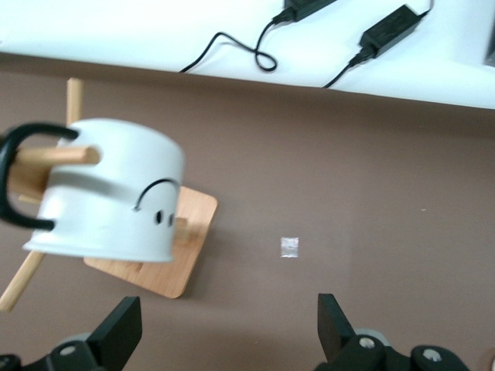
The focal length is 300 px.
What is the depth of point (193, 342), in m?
0.417
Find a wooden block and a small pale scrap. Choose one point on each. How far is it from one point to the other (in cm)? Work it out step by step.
Wooden block: at (165, 278), depth ≈ 43.2 cm
Small pale scrap: at (289, 243), depth ≈ 45.2 cm
Gap across the image ≈ 18.7 cm
Depth gap = 45.2 - 43.2 = 2.0 cm
Total distance = sqrt(gap across the image^2 + depth gap^2) = sqrt(18.7^2 + 2.0^2) = 18.8 cm
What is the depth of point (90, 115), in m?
0.523
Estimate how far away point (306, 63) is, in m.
0.553
